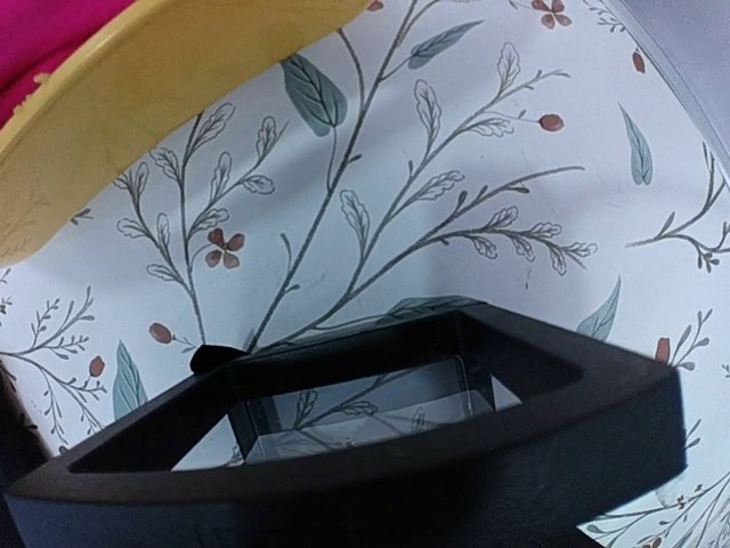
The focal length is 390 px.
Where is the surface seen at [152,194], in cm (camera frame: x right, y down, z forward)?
(-6.4, -2.3, 10.3)

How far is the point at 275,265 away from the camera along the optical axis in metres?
0.103

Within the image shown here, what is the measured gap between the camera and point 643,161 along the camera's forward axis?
10.1 centimetres

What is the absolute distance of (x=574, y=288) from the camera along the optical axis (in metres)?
0.103

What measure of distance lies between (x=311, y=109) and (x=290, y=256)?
42 mm

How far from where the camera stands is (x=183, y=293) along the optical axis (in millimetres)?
103

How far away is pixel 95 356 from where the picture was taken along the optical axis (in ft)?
0.343

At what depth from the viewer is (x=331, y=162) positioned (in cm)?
10.2

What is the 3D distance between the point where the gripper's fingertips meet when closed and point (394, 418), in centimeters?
1.5

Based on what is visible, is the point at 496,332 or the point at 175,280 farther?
the point at 175,280

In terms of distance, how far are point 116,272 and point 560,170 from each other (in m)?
0.137

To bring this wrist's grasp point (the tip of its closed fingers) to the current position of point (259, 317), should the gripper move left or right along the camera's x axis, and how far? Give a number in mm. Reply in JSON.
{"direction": "left", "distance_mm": 31}

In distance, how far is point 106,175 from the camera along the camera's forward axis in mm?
92

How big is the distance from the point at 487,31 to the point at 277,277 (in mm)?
97

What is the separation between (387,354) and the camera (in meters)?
0.094

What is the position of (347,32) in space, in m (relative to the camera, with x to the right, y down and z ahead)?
(-0.006, -0.071, 0.100)

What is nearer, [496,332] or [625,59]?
[496,332]

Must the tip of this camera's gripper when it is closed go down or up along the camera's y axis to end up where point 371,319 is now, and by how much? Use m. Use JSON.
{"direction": "up", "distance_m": 0.040}

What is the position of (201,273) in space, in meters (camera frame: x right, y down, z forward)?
(-0.047, 0.001, 0.103)

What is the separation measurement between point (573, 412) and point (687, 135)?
0.133 meters

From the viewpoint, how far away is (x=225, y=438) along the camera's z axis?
0.343 ft

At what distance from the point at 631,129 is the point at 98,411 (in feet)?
0.659

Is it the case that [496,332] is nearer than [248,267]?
Yes

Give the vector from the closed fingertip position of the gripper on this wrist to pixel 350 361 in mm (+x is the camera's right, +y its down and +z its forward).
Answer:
(-5, -30, 1)

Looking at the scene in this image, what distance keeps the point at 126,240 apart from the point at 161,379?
4.4 centimetres
